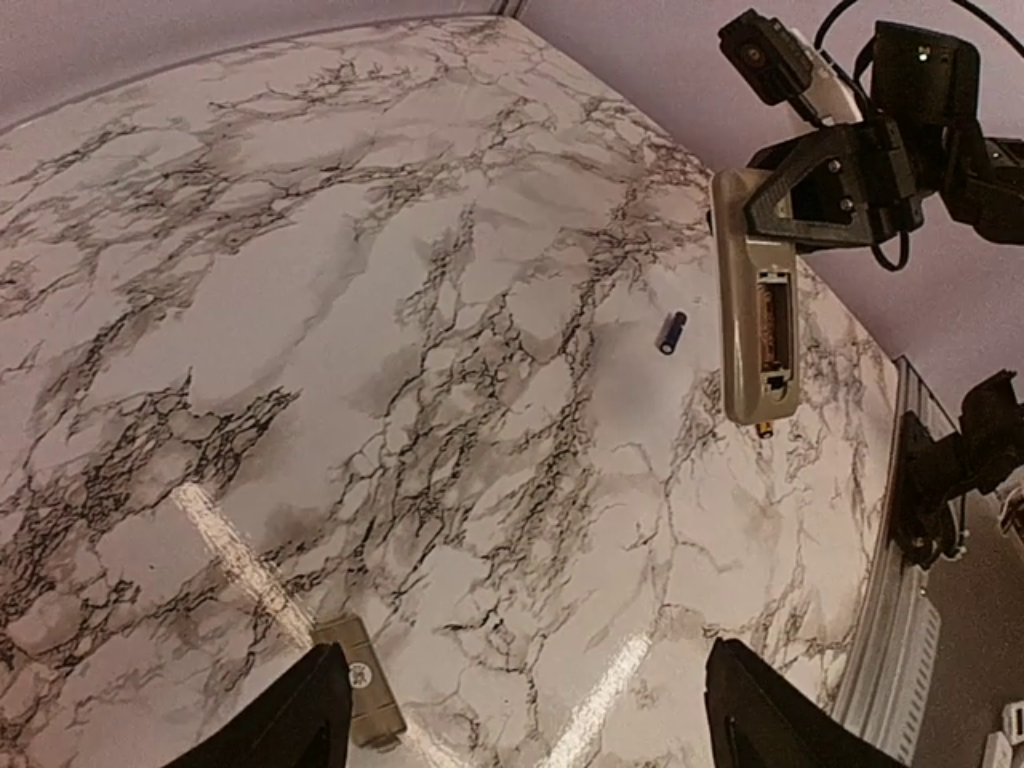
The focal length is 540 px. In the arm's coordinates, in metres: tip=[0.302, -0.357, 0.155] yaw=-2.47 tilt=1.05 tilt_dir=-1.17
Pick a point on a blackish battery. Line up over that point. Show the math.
Blackish battery: at (674, 327)
Where the gripper would land: (389, 688)
Error right in the picture: about 0.180 m
Error up in the picture: about 0.247 m
Picture right, in the arm's axes = (cos(yaw), sin(yaw)) = (cos(-2.47), sin(-2.47)) = (-0.783, -0.622)
Picture up, in the arm's axes = (-sin(yaw), cos(yaw)) = (0.622, -0.783)
Move = error right * picture right + error up * picture up = 0.180 * (-0.783, -0.622) + 0.247 * (0.622, -0.783) = (0.013, -0.305) m
New position = tip + move = (0.302, -0.357) + (0.013, -0.305) = (0.315, -0.662) m
Length of the move = sqrt(0.013^2 + (-0.305)^2) = 0.305 m
Lined up already (within 0.02 m)? 0.305 >= 0.02, so no
